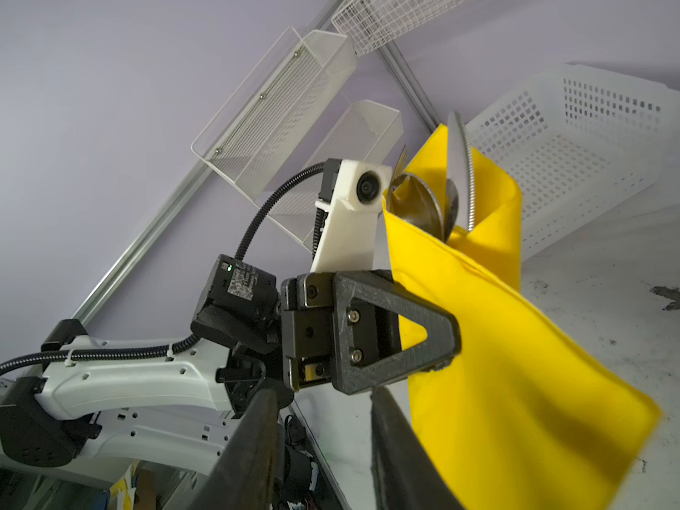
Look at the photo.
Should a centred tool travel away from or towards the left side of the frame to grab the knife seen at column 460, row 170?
away from
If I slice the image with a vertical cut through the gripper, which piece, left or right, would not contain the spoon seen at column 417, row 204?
left
